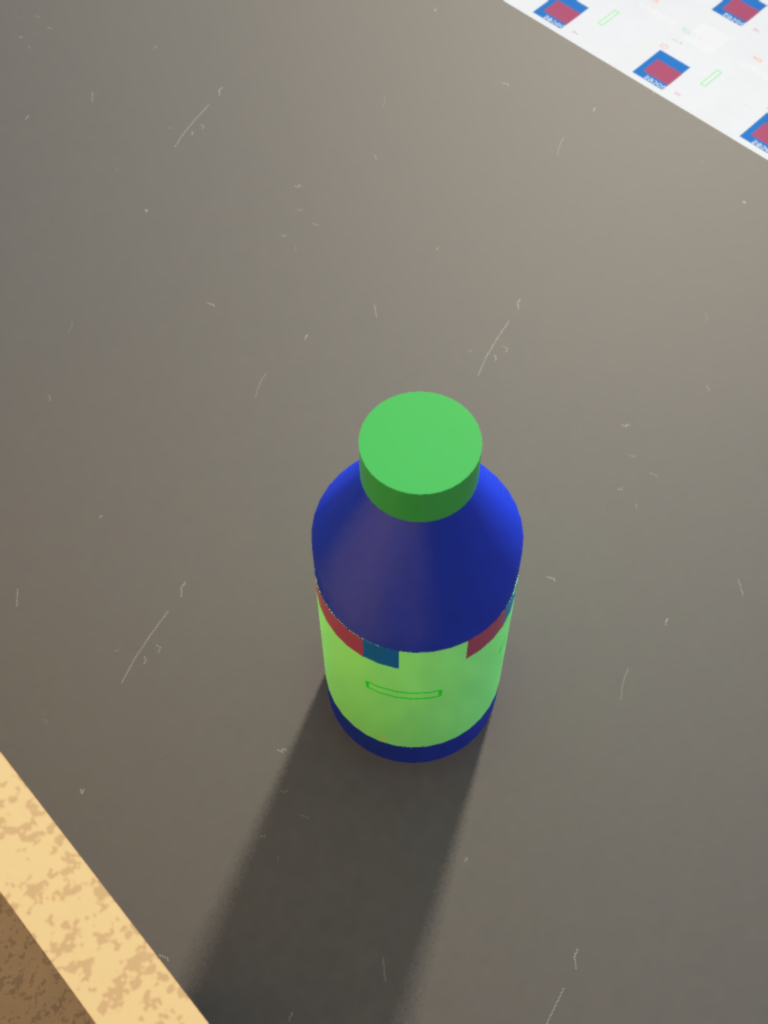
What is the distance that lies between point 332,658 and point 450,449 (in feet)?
0.33

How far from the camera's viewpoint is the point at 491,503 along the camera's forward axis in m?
0.33

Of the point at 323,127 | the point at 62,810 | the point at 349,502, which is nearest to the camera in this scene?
the point at 349,502

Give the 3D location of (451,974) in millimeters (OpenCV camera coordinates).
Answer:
(20, 140, 385)

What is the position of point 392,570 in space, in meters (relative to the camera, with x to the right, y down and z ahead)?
(0.002, 0.015, 0.324)

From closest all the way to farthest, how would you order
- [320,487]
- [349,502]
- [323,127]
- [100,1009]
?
[100,1009] → [349,502] → [320,487] → [323,127]

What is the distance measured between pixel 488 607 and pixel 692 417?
0.620 feet

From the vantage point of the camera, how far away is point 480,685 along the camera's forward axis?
384mm

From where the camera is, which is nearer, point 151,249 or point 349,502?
point 349,502

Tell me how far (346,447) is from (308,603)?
0.221 feet

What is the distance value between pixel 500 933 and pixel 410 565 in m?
0.14

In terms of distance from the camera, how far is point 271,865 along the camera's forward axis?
403 millimetres

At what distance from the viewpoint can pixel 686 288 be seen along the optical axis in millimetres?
523

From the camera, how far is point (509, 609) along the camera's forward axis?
0.36 meters

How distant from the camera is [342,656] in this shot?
369mm

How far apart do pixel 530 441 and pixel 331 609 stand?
16.1cm

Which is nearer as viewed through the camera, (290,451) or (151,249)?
(290,451)

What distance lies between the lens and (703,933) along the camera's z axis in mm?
391

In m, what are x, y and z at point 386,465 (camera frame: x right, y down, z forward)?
(0.001, -0.011, 0.305)

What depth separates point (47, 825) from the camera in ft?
0.61

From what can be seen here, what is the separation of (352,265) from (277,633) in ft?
0.56

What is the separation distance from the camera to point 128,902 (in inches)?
15.63
